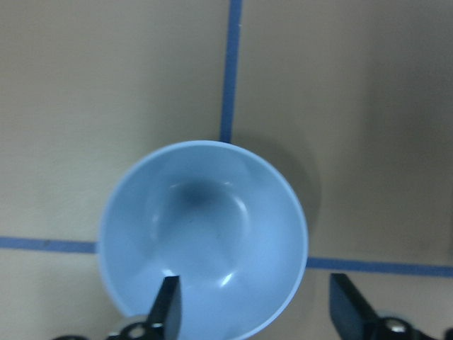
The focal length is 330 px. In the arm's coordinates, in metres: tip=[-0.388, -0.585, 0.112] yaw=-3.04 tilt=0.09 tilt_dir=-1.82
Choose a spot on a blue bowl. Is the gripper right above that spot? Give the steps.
Blue bowl: pixel (202, 212)
Where the gripper would land: (241, 240)
Gap right in the image ~ -0.031 m
Gap up in the image ~ 0.022 m
Image right, in the arm's axes = (cos(yaw), sin(yaw)) = (cos(-3.04), sin(-3.04)) = (-0.995, -0.101)
Image up, in the arm's axes = (-sin(yaw), cos(yaw)) = (0.101, -0.995)
Move = gap right * image right + gap up * image up = -0.031 * (-0.995, -0.101) + 0.022 * (0.101, -0.995) = (0.033, -0.019) m
Goal = tip + move = (-0.388, -0.585) + (0.033, -0.019) = (-0.355, -0.604) m
Length of the move = sqrt(0.033**2 + (-0.019)**2) = 0.038 m
Lined up (within 0.02 m)? 0.038 >= 0.02, so no
